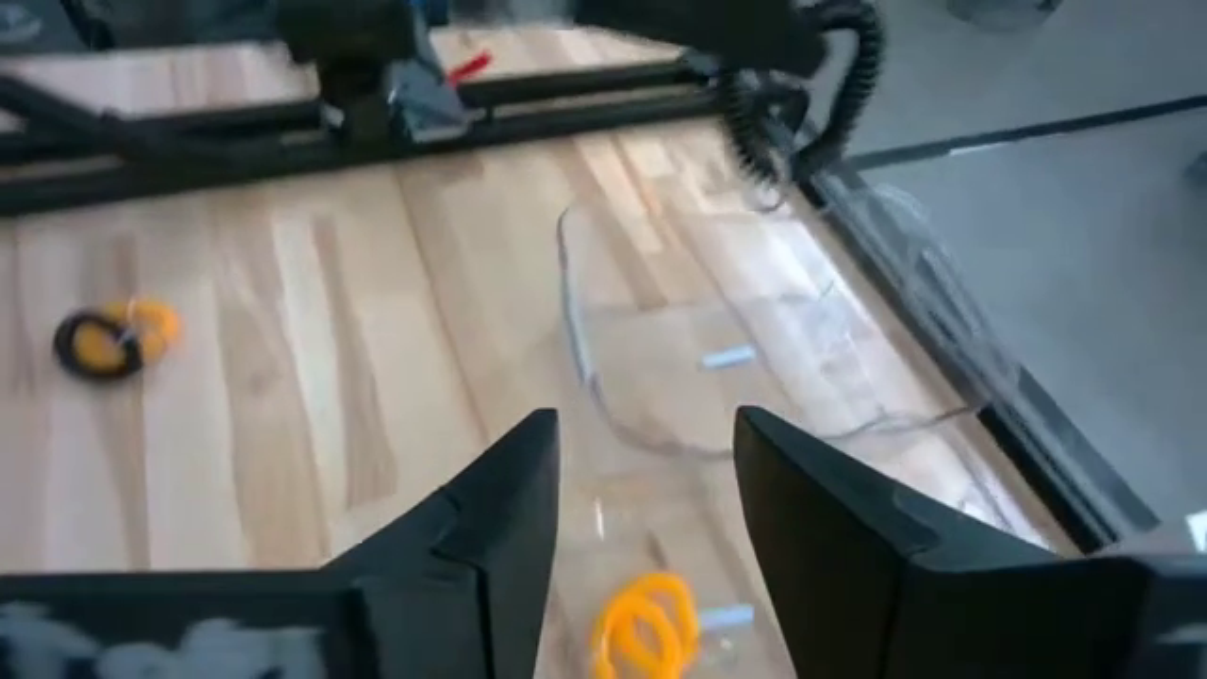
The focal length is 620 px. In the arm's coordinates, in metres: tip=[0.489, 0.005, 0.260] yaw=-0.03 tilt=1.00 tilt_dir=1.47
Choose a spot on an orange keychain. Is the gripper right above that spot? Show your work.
Orange keychain: pixel (647, 623)
Going straight down, the gripper lands at: (568, 668)
Offset right in the picture ≈ 0.041 m
Offset up in the picture ≈ 0.021 m
Picture right, in the arm's axes = (cos(yaw), sin(yaw)) = (cos(-0.03), sin(-0.03)) = (1.000, -0.030)
Picture up, in the arm's axes = (-sin(yaw), cos(yaw)) = (0.030, 1.000)
Move = offset right · picture right + offset up · picture up = 0.041 · (1.000, -0.030) + 0.021 · (0.030, 1.000) = (0.042, 0.020) m
New position = tip + move = (0.489, 0.005) + (0.042, 0.020) = (0.531, 0.025) m
Length of the move = √(0.042² + 0.020²) = 0.047 m
Lined up (within 0.02 m)? 0.047 ≥ 0.02, so no
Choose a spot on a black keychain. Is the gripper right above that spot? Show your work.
Black keychain: pixel (114, 338)
Going straight down, the gripper lands at: (568, 668)
Offset right in the picture ≈ -0.286 m
Offset up in the picture ≈ 0.167 m
Picture right, in the arm's axes = (cos(yaw), sin(yaw)) = (cos(-0.03), sin(-0.03)) = (1.000, -0.030)
Picture up, in the arm's axes = (-sin(yaw), cos(yaw)) = (0.030, 1.000)
Move = offset right · picture right + offset up · picture up = -0.286 · (1.000, -0.030) + 0.167 · (0.030, 1.000) = (-0.281, 0.176) m
New position = tip + move = (0.489, 0.005) + (-0.281, 0.176) = (0.208, 0.181) m
Length of the move = √((-0.281)² + 0.176²) = 0.332 m
Lined up (within 0.02 m)? 0.332 ≥ 0.02, so no
